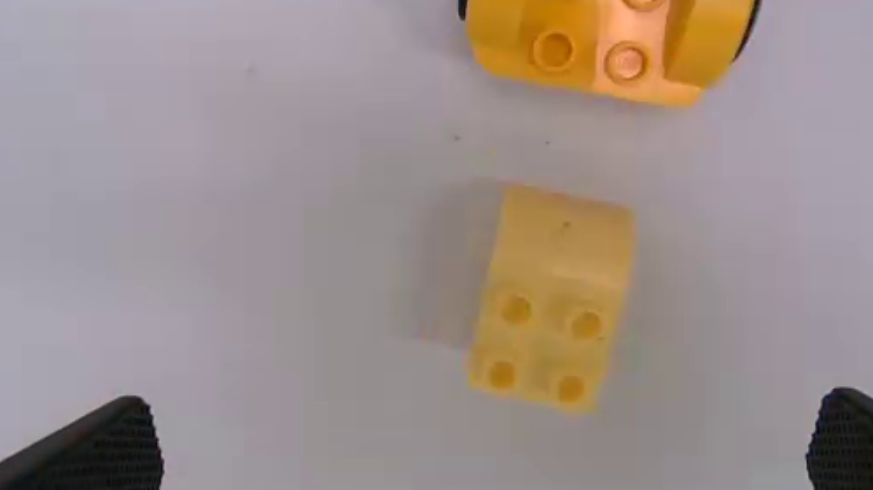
For the yellow block, the width is 1.2 in.
The object referred to as the yellow block is roughly 1.9 in long.
